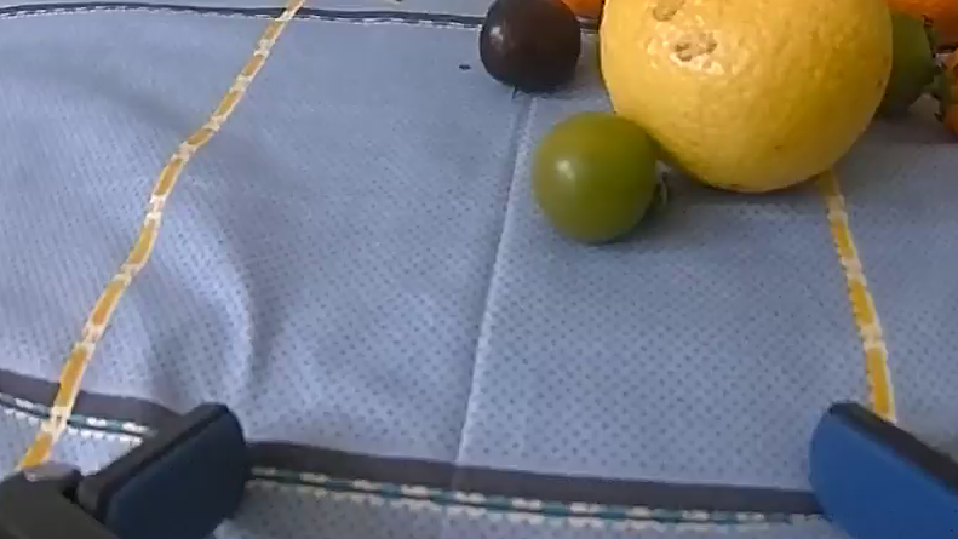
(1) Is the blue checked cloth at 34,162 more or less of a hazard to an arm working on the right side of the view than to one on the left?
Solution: Less.
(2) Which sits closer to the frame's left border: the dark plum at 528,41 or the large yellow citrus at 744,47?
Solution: The dark plum.
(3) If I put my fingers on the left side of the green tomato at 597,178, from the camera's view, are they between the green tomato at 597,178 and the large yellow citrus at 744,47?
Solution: No.
